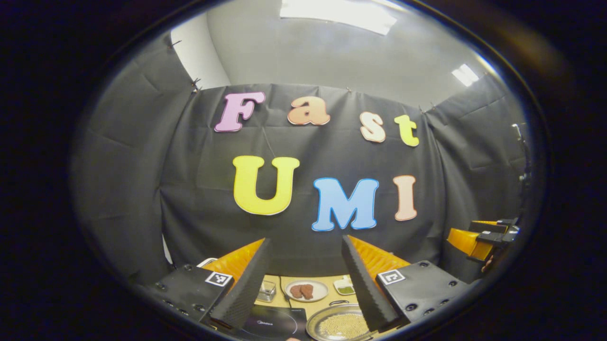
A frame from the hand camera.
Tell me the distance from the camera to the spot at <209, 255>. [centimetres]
It's 65.8 centimeters away.
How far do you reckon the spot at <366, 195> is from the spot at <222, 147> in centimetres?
Roughly 89.7 centimeters in a straight line.
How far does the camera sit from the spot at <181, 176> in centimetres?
The depth is 69.4 centimeters.
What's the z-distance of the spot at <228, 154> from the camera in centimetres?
The depth is 79.6 centimeters.
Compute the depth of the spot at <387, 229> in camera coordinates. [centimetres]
77.2 centimeters from the camera.
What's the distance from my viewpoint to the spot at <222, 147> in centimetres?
Roughly 80.2 centimeters from the viewpoint.
